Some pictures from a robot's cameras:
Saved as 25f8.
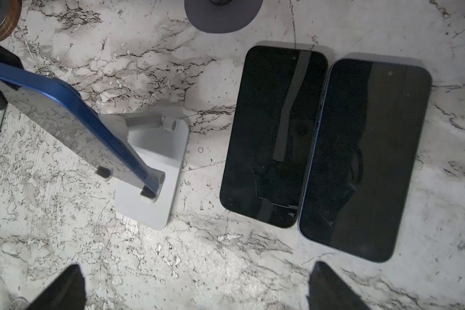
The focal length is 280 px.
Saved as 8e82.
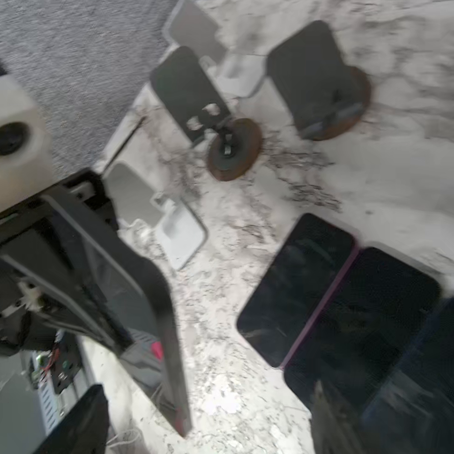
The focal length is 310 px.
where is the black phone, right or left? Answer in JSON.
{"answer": "right"}

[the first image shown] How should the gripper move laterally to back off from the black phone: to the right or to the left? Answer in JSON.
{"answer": "left"}

